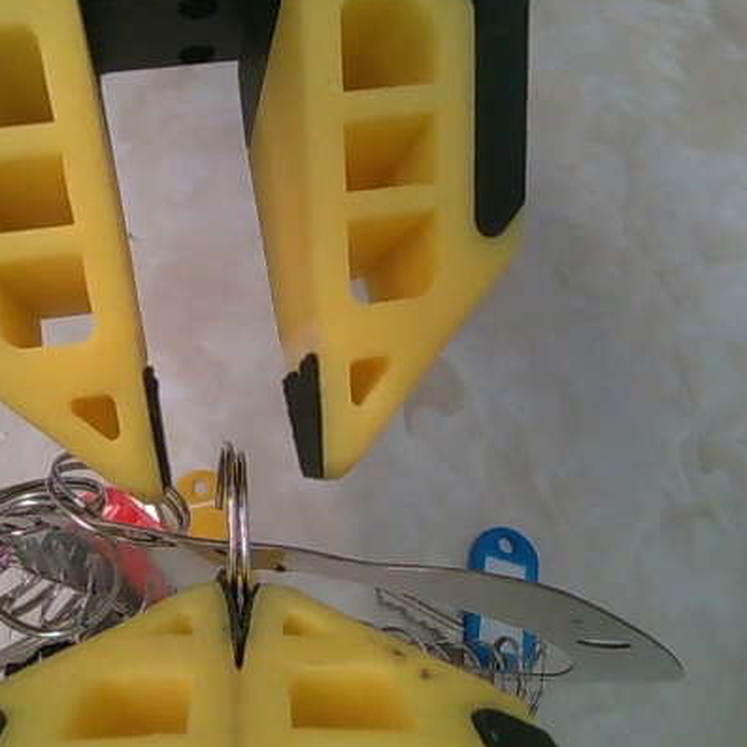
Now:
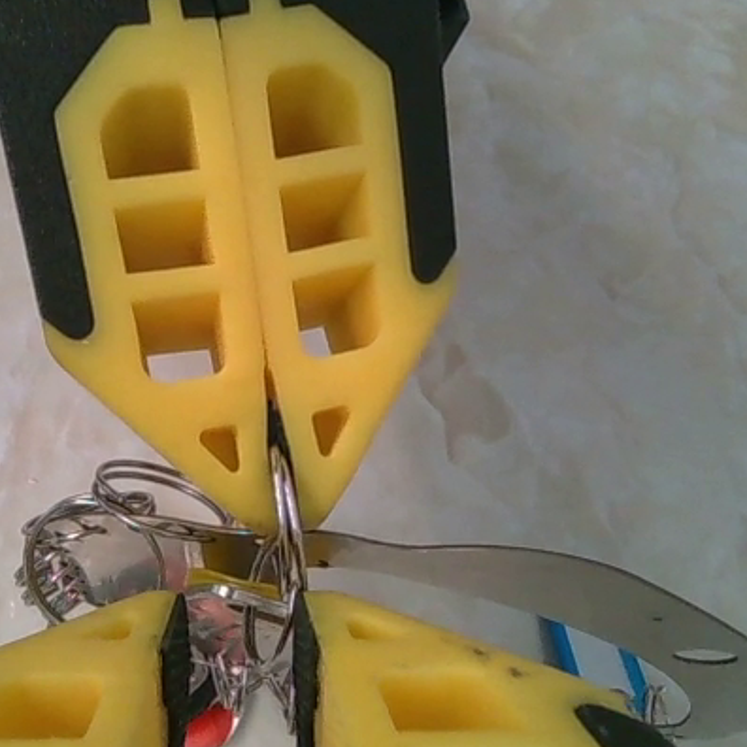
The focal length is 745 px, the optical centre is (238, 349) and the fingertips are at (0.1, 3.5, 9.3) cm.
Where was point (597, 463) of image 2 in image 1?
[541, 439]
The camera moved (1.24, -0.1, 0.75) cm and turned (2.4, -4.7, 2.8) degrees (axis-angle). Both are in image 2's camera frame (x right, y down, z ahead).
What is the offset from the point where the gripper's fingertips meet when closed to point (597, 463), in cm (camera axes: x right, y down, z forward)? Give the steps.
Same point in image 1: (541, 439)
Lens distortion: small
Without the rotation = (541, 439) rotated by (-2.4, 4.7, -2.8) degrees = (622, 458)
Parallax in x = 622 - 597 = 25 px
Pixels from centre = 622 - 238 = 384 px
Depth = (focal length · move right - pixels from centre · move ahead) / parallax = (745 · 1.24 - 384 · 0.75) / 25 = (923.8 - 288) / 25 = 635.8 / 25 = 25.4 cm
Right of the camera = (x - centre x) · depth / focal length = (597 - 238) · 25.4 / 745 = 12.2 cm
Down from the camera = (y - centre y) · depth / focal length = (463 - 349) · 25.4 / 745 = 3.9 cm
Offset = (right, down, depth) - fingertips = (12.2, 3.9, 25.4) - (0.1, 3.5, 9.3) = (12.1, 0.4, 16.1) cm
Between the fingers? no
